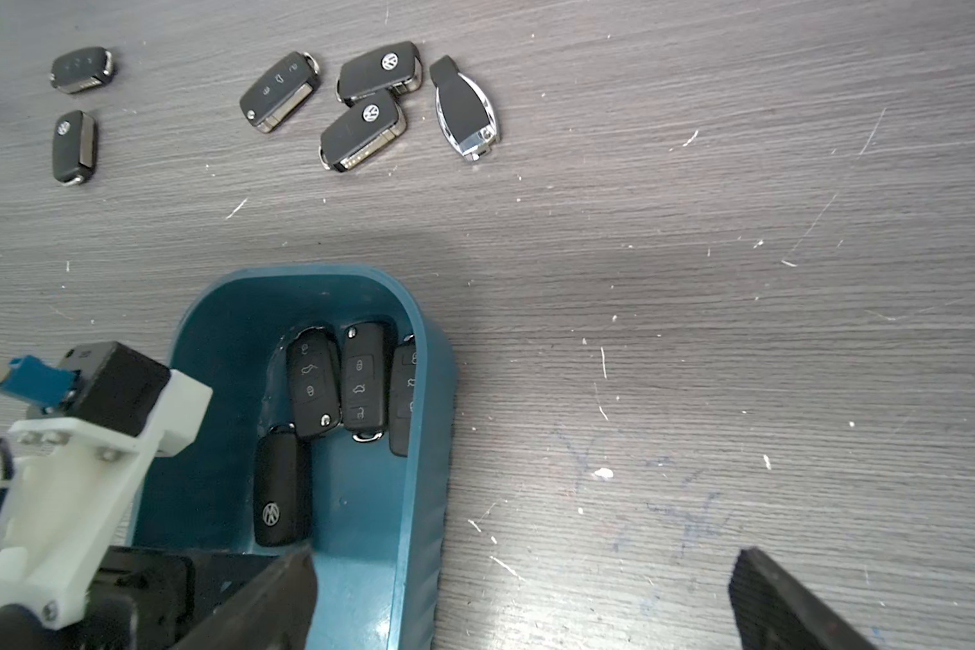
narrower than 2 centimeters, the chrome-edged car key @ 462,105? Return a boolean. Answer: false
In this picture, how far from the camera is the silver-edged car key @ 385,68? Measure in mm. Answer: approximately 314 millimeters
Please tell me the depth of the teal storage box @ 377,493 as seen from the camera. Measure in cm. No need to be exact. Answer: approximately 26 centimeters
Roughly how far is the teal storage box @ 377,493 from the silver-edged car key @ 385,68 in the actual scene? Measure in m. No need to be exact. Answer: approximately 0.28 meters
